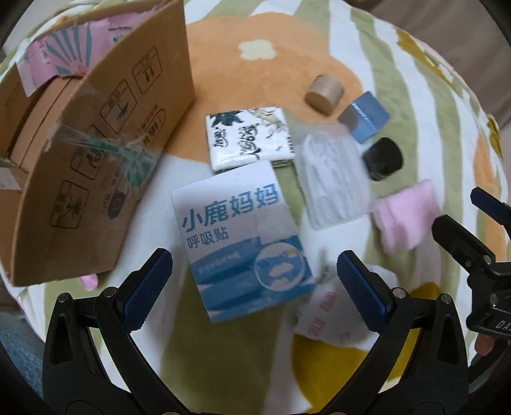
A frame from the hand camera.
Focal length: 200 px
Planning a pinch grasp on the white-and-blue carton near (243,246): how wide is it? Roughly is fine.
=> 6 centimeters
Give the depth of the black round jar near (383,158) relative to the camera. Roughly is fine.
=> 15 centimeters
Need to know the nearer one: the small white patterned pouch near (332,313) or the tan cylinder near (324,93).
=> the small white patterned pouch
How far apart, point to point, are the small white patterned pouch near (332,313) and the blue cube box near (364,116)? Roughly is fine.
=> 17 centimeters
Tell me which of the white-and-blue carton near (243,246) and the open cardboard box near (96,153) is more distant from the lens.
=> the white-and-blue carton
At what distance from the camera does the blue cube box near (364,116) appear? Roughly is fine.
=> 15 centimeters
